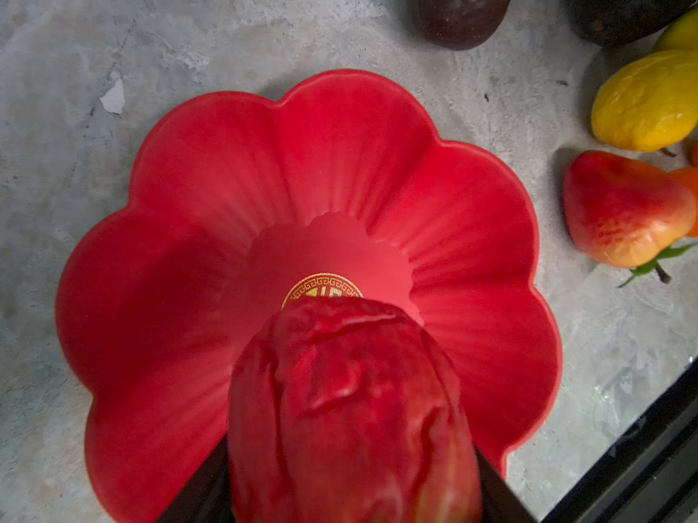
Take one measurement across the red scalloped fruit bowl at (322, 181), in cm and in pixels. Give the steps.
True span ≈ 24.4 cm
Edge pixels: (56, 322), (537, 255)
Span in the image = √((537 - 56)² + (322 - 255)²) = 486 px
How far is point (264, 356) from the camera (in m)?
0.078
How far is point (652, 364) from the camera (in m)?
0.222
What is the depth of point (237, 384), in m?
0.079
